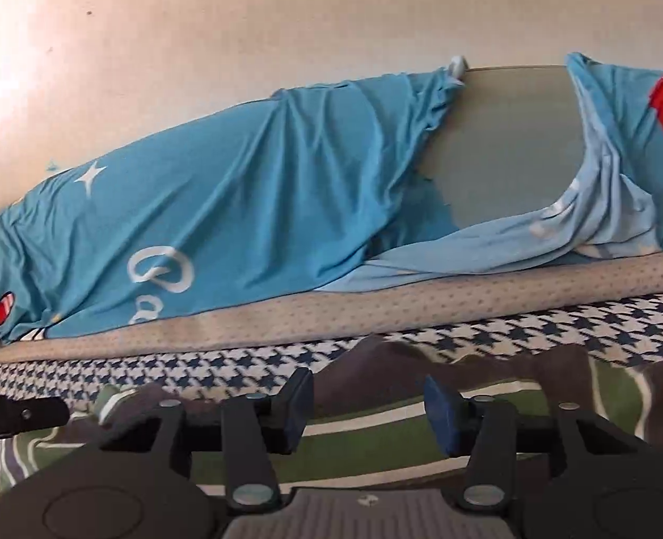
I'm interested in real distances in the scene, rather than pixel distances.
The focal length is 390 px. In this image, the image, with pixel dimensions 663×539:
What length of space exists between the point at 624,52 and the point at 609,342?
292mm

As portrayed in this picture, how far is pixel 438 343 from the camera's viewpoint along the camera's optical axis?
25.1 cm

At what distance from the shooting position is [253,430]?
0.251 ft

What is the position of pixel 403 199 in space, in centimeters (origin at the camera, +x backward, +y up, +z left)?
(-27.9, 5.1, -5.2)

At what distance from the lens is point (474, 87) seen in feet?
0.847

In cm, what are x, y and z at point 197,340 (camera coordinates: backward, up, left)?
(-31.5, -5.9, 11.4)

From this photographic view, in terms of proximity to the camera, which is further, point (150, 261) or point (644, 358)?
point (150, 261)

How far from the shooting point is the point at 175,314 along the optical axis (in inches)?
13.15

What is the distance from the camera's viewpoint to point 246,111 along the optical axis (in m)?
0.302

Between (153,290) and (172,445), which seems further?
(153,290)

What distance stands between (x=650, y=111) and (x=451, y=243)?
0.683 ft

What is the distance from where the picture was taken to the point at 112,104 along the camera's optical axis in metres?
0.372

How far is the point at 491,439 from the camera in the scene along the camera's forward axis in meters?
0.070

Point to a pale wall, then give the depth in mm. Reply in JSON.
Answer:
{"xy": [312, 0], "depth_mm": 301}

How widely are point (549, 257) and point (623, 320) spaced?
7.2 cm

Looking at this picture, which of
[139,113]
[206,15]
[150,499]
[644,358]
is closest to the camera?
[150,499]

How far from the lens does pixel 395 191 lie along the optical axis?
27.1cm

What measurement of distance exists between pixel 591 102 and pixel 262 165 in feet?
0.853
